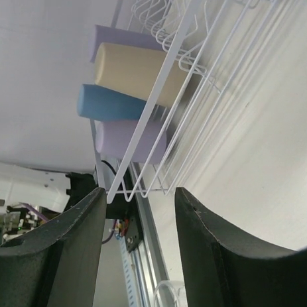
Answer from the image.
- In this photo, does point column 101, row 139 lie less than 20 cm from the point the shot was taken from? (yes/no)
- No.
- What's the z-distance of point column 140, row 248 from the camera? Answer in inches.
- 20.2 in.
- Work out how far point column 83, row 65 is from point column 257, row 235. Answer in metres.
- 0.571 m.
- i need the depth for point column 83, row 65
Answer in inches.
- 25.9 in.
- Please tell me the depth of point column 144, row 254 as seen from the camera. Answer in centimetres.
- 49.7 cm.
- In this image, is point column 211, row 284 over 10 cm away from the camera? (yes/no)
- No.
